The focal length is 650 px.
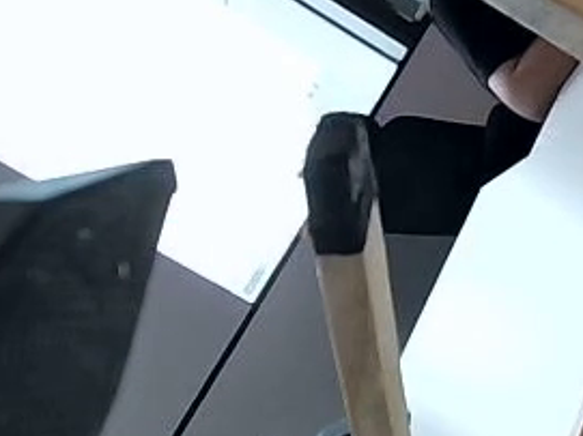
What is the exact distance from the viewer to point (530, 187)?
73.1 cm

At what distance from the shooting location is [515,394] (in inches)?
18.96

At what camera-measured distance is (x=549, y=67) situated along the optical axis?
2.791 ft

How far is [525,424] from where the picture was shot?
0.442 m

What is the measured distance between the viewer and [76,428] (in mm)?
79

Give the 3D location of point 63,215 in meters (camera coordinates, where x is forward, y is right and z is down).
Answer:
(0.075, -0.024, -0.001)

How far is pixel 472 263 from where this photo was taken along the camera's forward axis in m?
0.791

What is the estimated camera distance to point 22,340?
0.233 ft

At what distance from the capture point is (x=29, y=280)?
2.72 inches

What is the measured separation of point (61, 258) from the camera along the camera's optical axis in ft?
0.240
